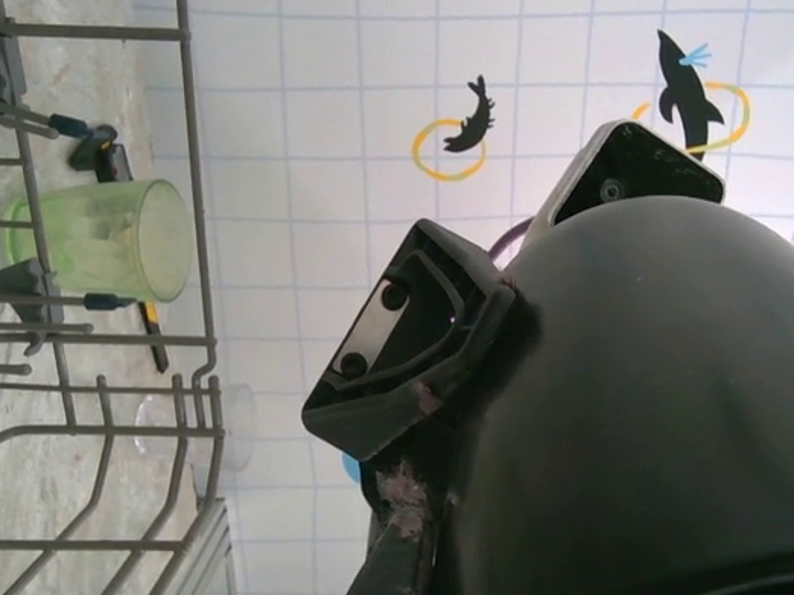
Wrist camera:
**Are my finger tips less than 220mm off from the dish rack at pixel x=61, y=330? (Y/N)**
N

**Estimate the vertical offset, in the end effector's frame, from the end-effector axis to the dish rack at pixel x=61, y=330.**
The gripper should go 7.2cm down.

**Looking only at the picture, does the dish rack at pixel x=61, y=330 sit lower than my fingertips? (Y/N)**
N.

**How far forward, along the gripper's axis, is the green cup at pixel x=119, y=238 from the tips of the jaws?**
That'd be 27.6cm.

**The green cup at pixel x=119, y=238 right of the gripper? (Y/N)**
N

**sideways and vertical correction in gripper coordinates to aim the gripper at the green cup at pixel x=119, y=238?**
It's 20.6cm to the left and 5.1cm down.

